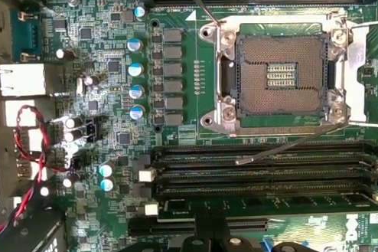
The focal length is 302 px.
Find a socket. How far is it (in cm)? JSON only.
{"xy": [279, 76], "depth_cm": 19.2}
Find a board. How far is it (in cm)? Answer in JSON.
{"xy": [110, 65], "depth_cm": 19.0}
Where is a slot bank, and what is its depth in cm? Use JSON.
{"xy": [264, 168], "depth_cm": 19.6}
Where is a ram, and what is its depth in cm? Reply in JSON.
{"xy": [287, 203], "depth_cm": 18.2}
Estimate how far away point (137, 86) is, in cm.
18.4
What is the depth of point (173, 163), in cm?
19.5
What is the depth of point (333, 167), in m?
0.196
